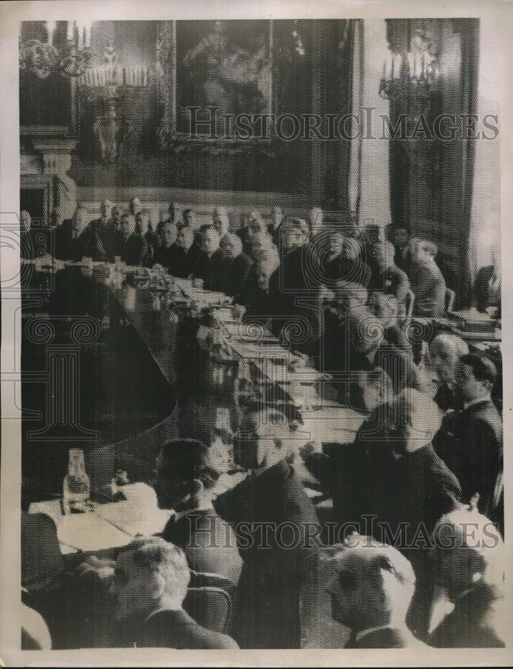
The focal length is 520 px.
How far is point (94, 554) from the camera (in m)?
2.057
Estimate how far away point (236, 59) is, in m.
2.084
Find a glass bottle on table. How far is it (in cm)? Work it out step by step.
Position in the image: (75, 482)
Edge pixels: (75, 507), (77, 448)
Apparent size = sqrt((77 - 75)^2 + (507 - 448)^2) = 59 px
Real size: about 23.3 cm
Depth = focal length * real size / apparent size = 520 * 23.3 / 59 = 205.4 cm
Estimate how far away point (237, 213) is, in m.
2.086
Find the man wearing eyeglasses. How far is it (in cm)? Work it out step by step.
Position in the image: (270, 534)
Edge pixels: (266, 412), (274, 647)
Apparent size = sqrt((274 - 266)^2 + (647 - 412)^2) = 235 px
Real size: about 92.6 cm
Depth = focal length * real size / apparent size = 520 * 92.6 / 235 = 204.9 cm
